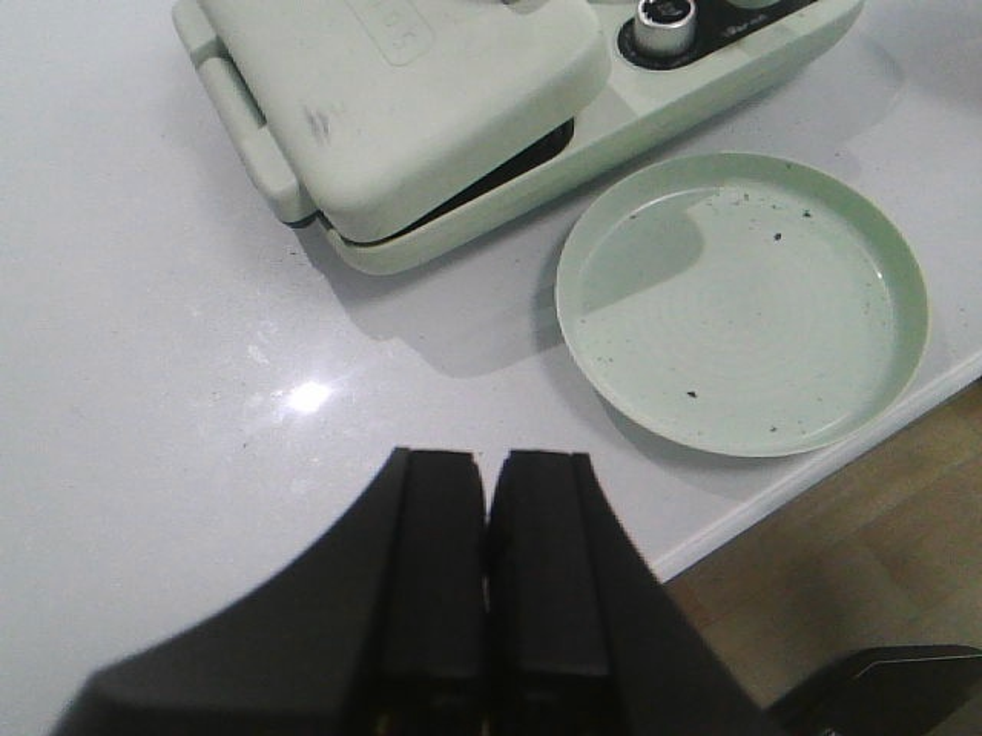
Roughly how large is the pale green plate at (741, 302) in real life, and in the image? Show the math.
Real span ≈ 18.2 cm
Opposite edges: (557, 305), (927, 305)
Span in the image = 927 - 557 = 370 px
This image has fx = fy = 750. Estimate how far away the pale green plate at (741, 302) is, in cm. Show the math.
Depth = focal length · real span / span in the image = 750 · 18.2 / 370 = 36.9 cm
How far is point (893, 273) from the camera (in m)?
0.393
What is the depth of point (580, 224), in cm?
41.9
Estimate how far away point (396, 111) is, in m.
0.359
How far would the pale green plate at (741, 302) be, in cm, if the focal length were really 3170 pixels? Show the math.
Depth = focal length · real span / span in the image = 3170 · 18.2 / 370 = 155.9 cm
